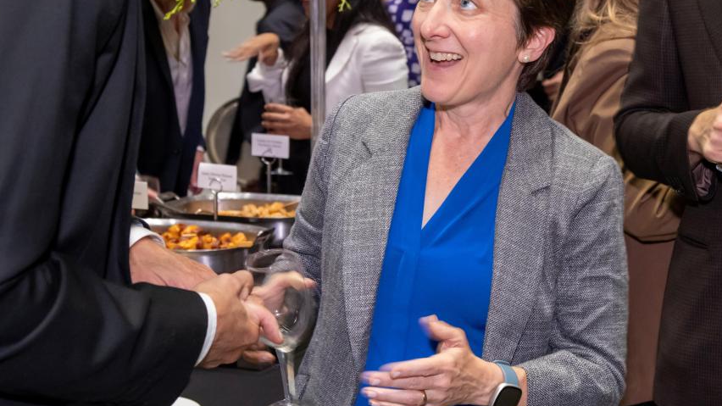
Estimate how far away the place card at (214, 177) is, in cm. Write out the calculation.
Endpoints: (197, 174), (238, 179)
Physical size ≈ 12.1 cm
Apparent size = sqrt((238 - 197)^2 + (179 - 174)^2) = 41 px
Focal length ≈ 1160 px
Depth = focal length * physical size / apparent size = 1160 * 12.1 / 41 = 342.3 cm
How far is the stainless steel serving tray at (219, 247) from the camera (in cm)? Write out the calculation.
Endpoints: (143, 220), (271, 232)
Physical size ≈ 29.7 cm
Apparent size = sqrt((271 - 143)^2 + (232 - 220)^2) = 129 px
Depth = focal length * physical size / apparent size = 1160 * 29.7 / 129 = 267.1 cm
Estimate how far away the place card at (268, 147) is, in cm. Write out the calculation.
Endpoints: (250, 145), (290, 147)
Physical size ≈ 12.2 cm
Apparent size = sqrt((290 - 250)^2 + (147 - 145)^2) = 40 px
Depth = focal length * physical size / apparent size = 1160 * 12.2 / 40 = 353.8 cm
